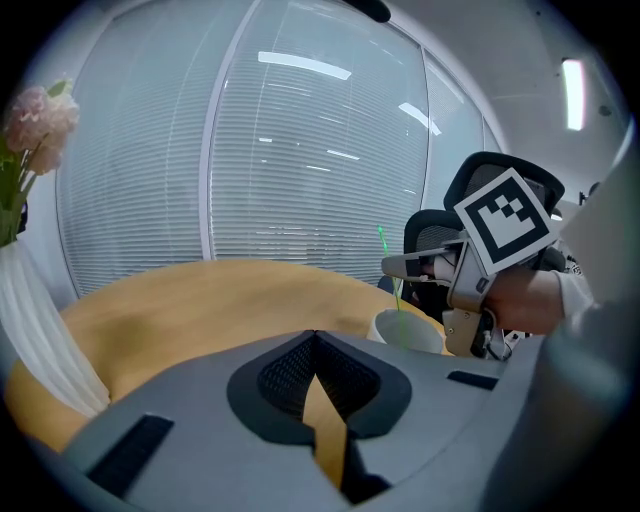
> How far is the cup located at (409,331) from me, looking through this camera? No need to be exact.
210 mm.
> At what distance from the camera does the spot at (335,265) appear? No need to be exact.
It's roughly 754 mm from the lens.
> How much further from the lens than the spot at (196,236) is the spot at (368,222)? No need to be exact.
Just about 231 mm.
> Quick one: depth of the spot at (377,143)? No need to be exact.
Depth: 602 mm.
